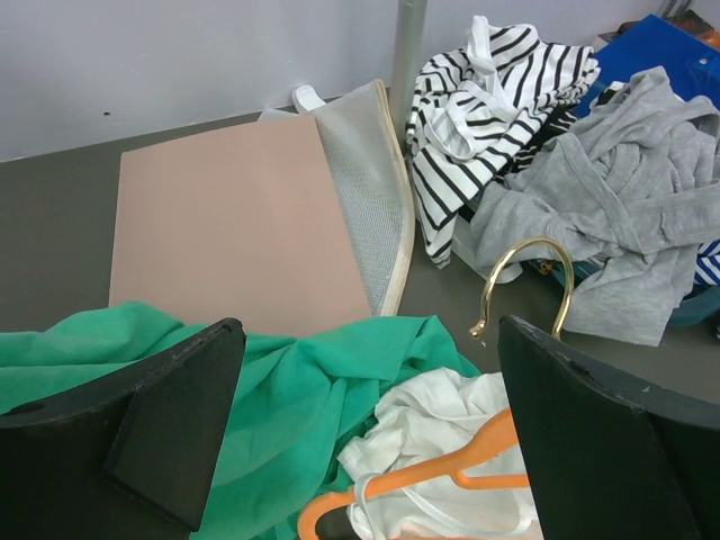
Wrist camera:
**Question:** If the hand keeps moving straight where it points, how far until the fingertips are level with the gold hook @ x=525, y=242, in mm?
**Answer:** ~172 mm.

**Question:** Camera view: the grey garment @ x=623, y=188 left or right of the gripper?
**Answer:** Right.

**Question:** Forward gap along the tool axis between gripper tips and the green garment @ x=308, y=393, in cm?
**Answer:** ~5.2 cm.

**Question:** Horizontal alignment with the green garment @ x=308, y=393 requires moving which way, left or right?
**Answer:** Left.

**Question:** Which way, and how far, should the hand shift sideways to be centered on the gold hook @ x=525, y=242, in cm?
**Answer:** 13.0 cm right.

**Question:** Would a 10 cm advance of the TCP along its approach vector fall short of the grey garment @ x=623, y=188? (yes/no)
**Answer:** Yes.

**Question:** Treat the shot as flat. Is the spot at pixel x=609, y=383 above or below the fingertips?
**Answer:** Below.

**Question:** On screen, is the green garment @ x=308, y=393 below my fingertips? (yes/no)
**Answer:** Yes.

